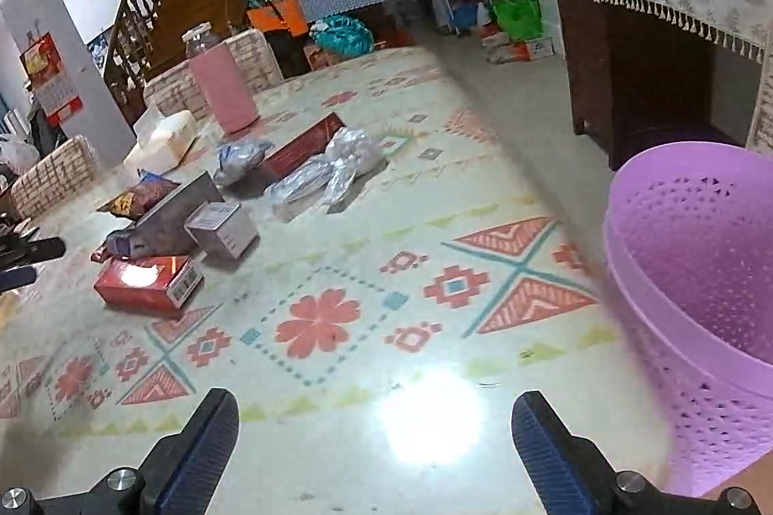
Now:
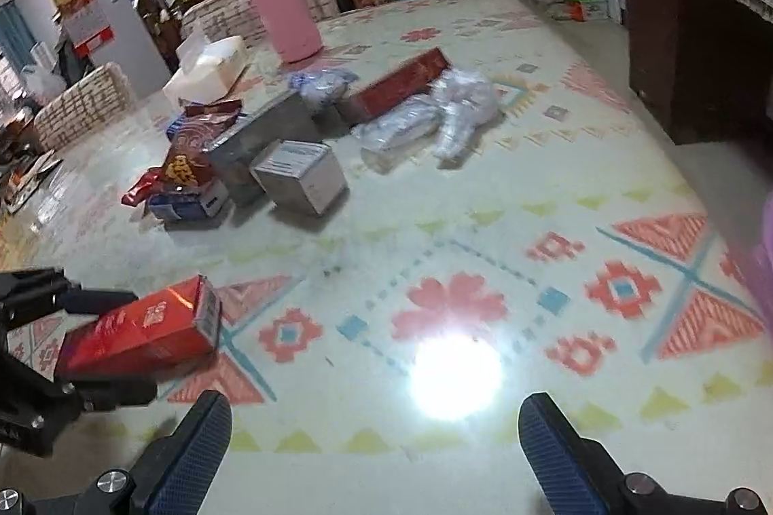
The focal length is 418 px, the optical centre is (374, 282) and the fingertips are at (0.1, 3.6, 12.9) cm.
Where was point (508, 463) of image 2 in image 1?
[345, 420]
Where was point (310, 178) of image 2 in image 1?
[225, 230]
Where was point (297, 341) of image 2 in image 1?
[213, 350]
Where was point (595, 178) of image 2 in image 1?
[451, 203]
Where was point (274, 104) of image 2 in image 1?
[201, 174]
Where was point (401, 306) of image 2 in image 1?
[284, 318]
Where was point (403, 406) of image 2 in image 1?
[278, 386]
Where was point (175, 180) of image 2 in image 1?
[130, 239]
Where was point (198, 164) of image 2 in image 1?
[144, 225]
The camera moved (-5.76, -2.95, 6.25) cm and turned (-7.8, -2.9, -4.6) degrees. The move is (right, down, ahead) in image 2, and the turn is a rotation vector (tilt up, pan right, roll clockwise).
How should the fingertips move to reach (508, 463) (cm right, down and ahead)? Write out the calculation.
Same point in image 1: (345, 420)
Lens distortion: too large to triangulate
Depth by eye: about 14.3 cm
Right of the camera: about 5.1 cm
Down from the camera: about 6.9 cm
Offset = (right, down, depth) - fingertips = (5.1, 6.9, 14.3) - (0.1, 3.6, 12.9) = (5.0, 3.3, 1.4) cm
Would the fingertips close on that exact spot? no
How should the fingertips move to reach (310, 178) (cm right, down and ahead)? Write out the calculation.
Same point in image 1: (225, 230)
Lens distortion: too large to triangulate
Depth by eye: about 25.3 cm
Right of the camera: about -4.0 cm
Down from the camera: about -6.5 cm
Offset = (right, down, depth) - fingertips = (-4.0, -6.5, 25.3) - (0.1, 3.6, 12.9) = (-4.1, -10.1, 12.4) cm
Would the fingertips close on that exact spot? no
